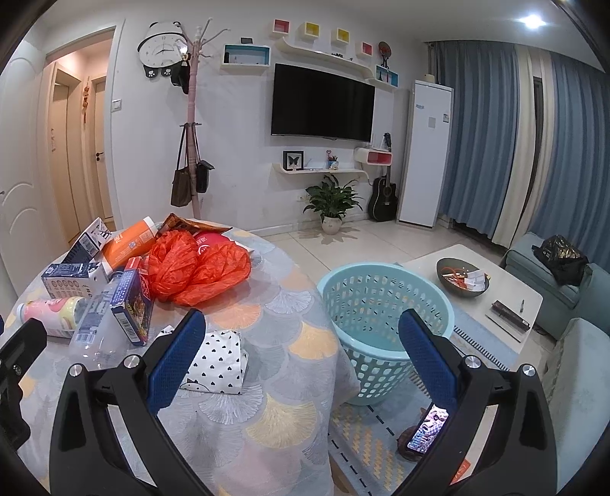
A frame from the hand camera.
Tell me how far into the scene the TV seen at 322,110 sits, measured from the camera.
From the lens, the TV seen at 322,110 is about 5.8 feet away.

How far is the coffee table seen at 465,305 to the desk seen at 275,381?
Between the coffee table seen at 465,305 and the desk seen at 275,381, the distance is 2.9 feet.

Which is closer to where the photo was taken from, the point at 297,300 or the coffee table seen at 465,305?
Checking the point at 297,300 against the coffee table seen at 465,305, the one with less depth is the point at 297,300.

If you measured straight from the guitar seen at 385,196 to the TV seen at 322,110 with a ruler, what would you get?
The segment joining the guitar seen at 385,196 and the TV seen at 322,110 has a length of 4.0 feet.

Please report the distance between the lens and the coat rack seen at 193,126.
Seen from the camera, the coat rack seen at 193,126 lies at a depth of 4.1 feet.

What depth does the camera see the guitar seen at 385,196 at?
The guitar seen at 385,196 lies at roughly 8.3 feet from the camera.

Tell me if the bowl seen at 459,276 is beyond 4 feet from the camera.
No

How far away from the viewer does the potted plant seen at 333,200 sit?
The z-distance from the camera to the potted plant seen at 333,200 is 6.6 feet.

